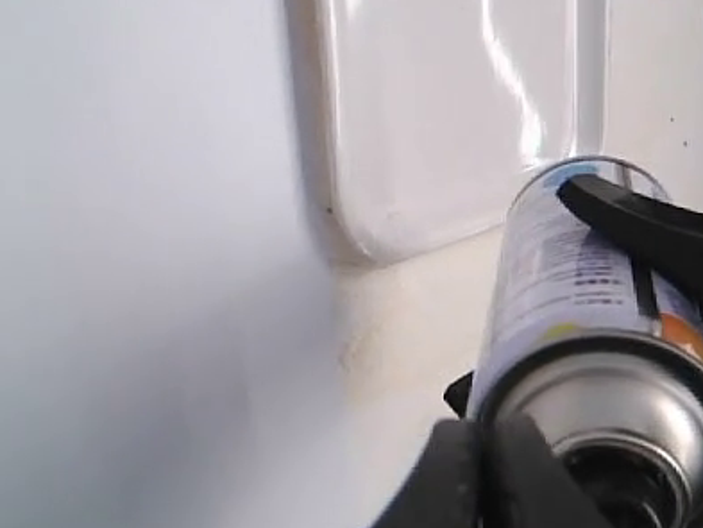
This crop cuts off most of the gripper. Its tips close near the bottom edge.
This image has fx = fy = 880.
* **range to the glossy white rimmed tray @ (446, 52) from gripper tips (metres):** 0.25
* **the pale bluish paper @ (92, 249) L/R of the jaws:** left
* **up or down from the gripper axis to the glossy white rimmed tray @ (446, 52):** up
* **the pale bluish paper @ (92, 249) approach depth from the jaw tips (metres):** 0.12
